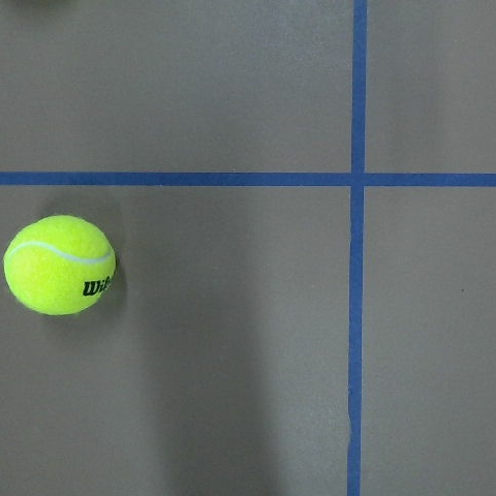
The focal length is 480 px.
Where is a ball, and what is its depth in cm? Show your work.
Position in the image: (60, 258)
Edge pixels: (37, 221), (81, 309)
Size in the image = sqrt((81 - 37)^2 + (309 - 221)^2) = 98 px
Physical size: about 6.5 cm
Depth = focal length * physical size / size in the image = 480 * 6.5 / 98 = 31.8 cm
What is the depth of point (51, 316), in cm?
36.7
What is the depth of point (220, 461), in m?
0.371
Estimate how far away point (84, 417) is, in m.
0.370
